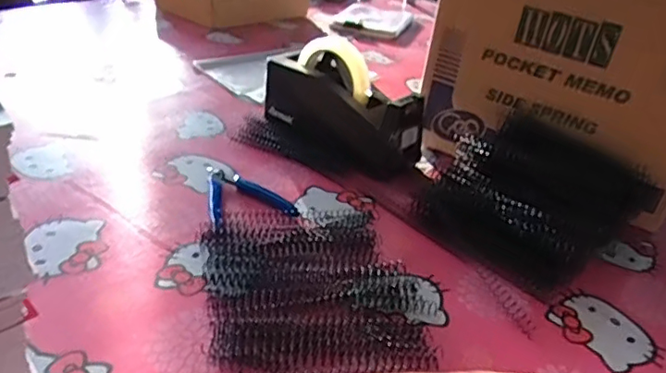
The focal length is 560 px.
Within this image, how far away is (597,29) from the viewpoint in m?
0.57

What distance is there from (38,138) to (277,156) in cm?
27.8

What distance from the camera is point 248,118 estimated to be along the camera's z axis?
28.99 inches

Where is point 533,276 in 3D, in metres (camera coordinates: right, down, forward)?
(0.182, 0.082, 0.506)

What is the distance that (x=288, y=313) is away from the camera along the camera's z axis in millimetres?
426

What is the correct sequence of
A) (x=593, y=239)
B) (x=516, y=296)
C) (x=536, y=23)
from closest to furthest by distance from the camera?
(x=516, y=296), (x=593, y=239), (x=536, y=23)

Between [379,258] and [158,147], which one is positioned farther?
[158,147]

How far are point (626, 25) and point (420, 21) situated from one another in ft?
2.87

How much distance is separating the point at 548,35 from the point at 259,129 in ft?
1.18

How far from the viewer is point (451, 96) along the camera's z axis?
0.69 m

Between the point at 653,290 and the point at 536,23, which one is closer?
the point at 653,290

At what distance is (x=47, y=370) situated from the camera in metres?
0.37

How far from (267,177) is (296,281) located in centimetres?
19.0

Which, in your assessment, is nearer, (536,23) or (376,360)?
(376,360)

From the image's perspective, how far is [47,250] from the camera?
476 mm

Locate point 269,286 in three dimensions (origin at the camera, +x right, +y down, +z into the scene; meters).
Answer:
(-0.051, 0.080, 0.446)

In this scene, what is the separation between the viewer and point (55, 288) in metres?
0.44

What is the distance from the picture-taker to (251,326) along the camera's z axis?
40.9cm

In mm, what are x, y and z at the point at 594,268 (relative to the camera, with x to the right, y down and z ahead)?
(247, 77, 528)

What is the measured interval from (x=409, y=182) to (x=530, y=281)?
0.17 m

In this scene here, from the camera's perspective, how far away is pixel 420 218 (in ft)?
1.83

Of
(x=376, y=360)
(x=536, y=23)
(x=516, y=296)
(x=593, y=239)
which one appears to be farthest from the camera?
(x=536, y=23)

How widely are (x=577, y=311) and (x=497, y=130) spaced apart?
0.783 ft
